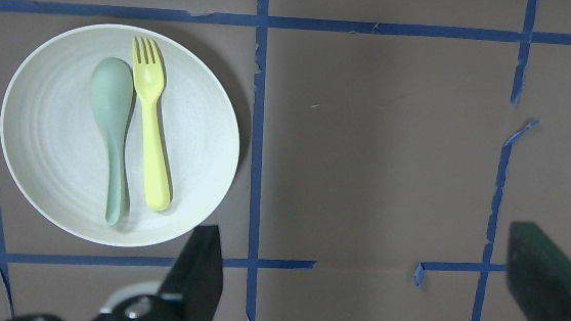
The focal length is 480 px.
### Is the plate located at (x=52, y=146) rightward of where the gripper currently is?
Nope.

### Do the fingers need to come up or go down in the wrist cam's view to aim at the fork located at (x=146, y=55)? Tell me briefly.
Up in the wrist-cam view.

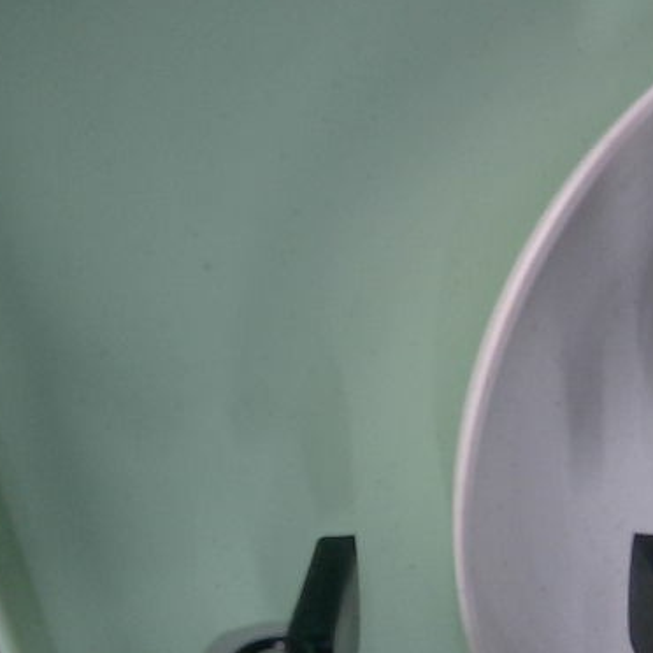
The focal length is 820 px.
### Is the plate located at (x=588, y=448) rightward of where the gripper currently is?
Yep.

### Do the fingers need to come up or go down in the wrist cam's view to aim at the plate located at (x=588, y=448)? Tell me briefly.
Up in the wrist-cam view.

